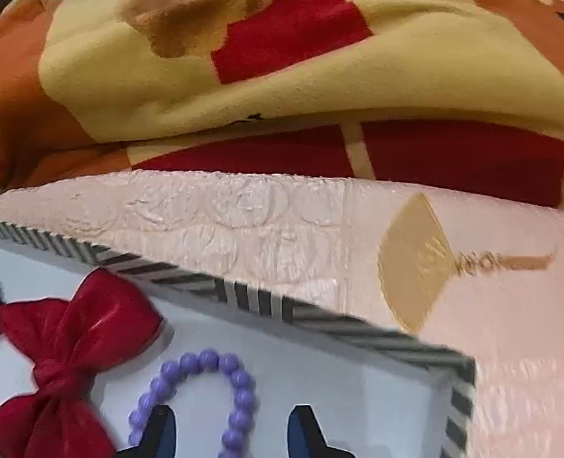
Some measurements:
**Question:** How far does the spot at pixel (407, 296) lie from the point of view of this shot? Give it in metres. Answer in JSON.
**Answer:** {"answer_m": 0.194}

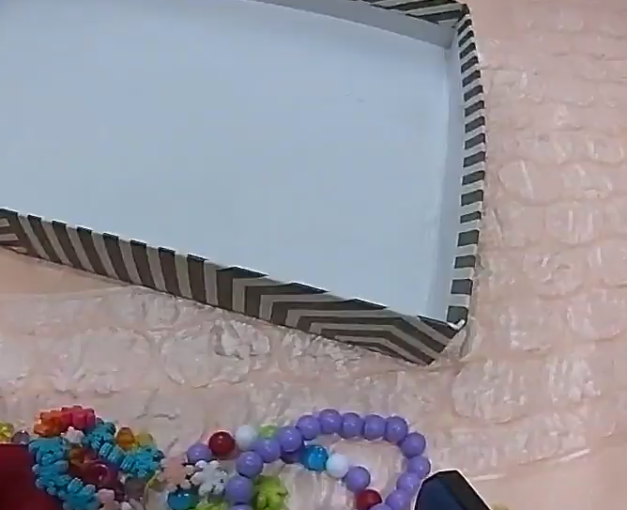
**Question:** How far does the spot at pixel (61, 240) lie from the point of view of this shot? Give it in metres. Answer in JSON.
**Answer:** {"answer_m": 0.211}

